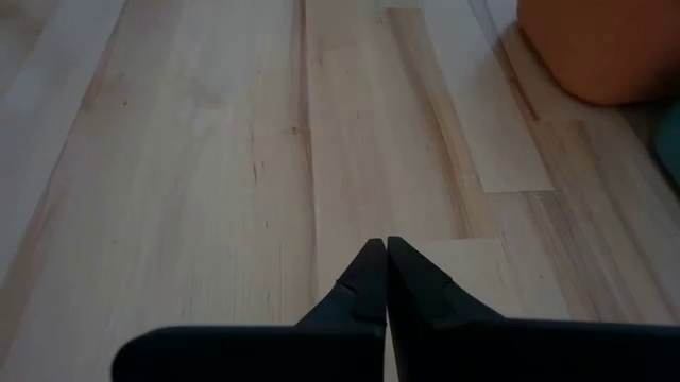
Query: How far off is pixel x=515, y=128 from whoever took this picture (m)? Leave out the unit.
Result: 0.215
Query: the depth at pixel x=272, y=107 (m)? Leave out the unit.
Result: 0.215
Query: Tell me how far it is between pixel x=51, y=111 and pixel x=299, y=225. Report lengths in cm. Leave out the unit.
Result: 16.8
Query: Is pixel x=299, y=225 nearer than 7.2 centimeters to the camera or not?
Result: No.
